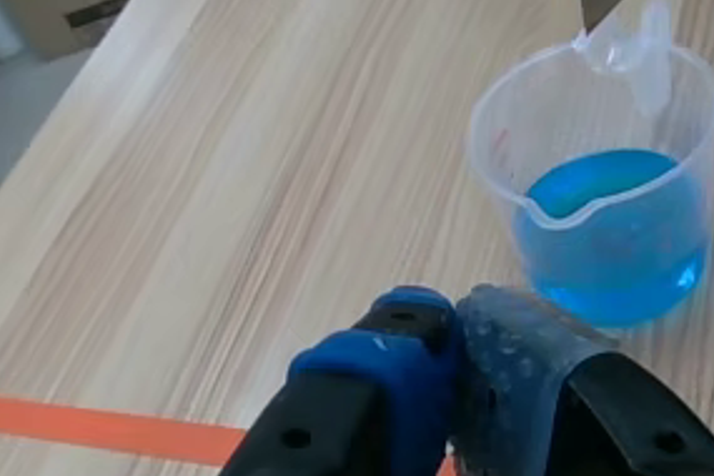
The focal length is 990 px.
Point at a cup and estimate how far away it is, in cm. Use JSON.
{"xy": [592, 141], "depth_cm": 42.1}
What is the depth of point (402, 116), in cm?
53.8
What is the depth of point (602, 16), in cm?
31.9
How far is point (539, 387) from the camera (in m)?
0.10
